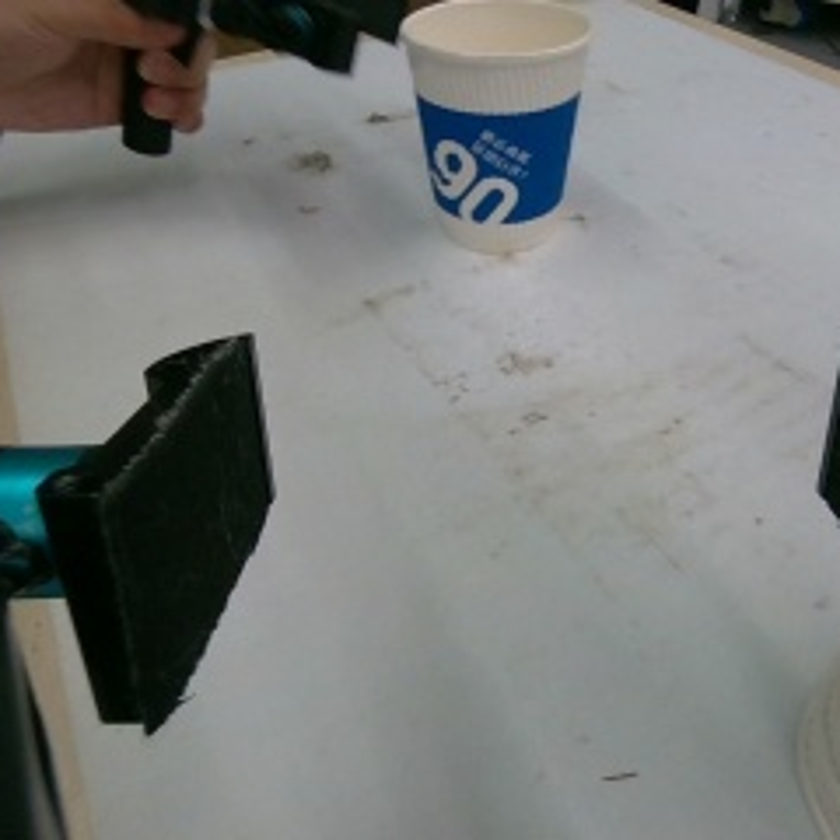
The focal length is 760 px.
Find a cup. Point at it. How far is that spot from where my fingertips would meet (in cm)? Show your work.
Where the fingertips would meet: at (545, 463), depth ≈ 11.2 cm
Cup: at (530, 57), depth ≈ 28.7 cm
Ahead = object depth - fingertip depth = 28.7 - 11.2 = 17.5 cm
Right of the fingertips ≈ 0.8 cm
Down from the fingertips ≈ -14.3 cm
Total distance = √(ahead² + right² + down²) = √(17.5² + 0.8² + (-14.3)²) = 22.6 cm
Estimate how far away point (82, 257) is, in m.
0.359
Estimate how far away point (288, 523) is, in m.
0.240
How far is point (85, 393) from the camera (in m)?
0.287
